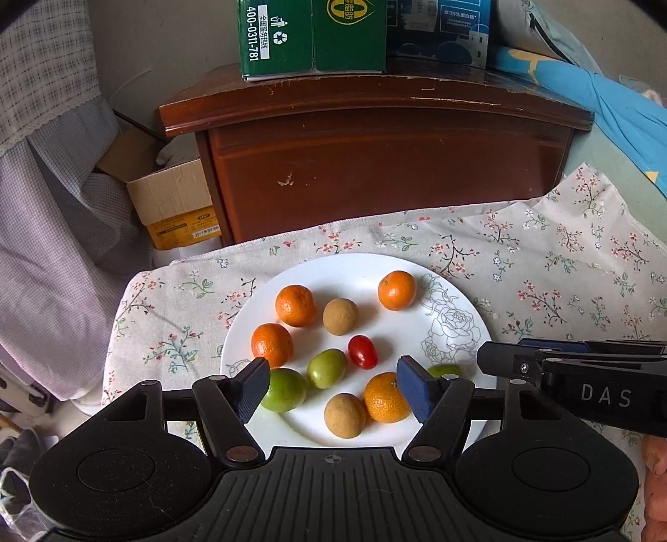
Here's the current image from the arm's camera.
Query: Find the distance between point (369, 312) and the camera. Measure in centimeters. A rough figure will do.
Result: 26 centimeters
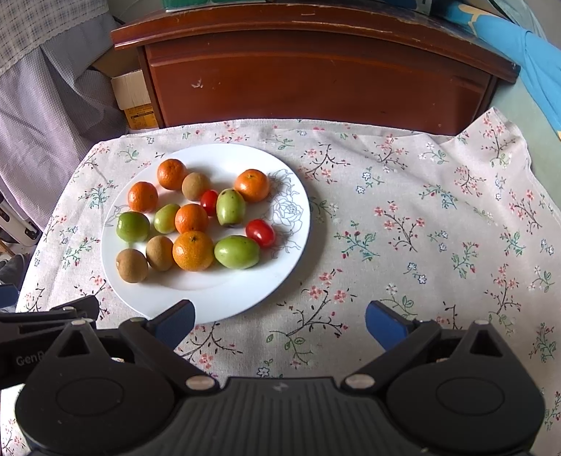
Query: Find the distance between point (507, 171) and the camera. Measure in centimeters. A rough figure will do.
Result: 24 centimeters
